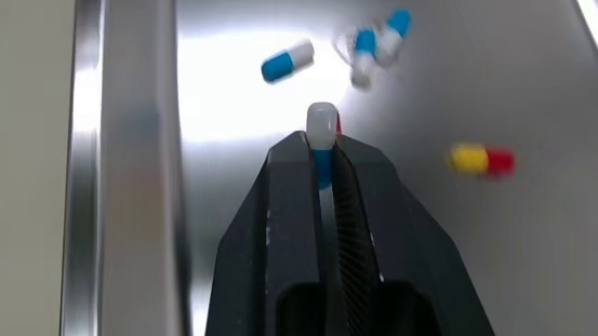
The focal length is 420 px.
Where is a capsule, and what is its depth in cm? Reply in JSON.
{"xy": [292, 59], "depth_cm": 15.4}
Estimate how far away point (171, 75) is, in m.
0.153
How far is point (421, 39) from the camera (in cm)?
16.0
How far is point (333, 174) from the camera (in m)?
0.097
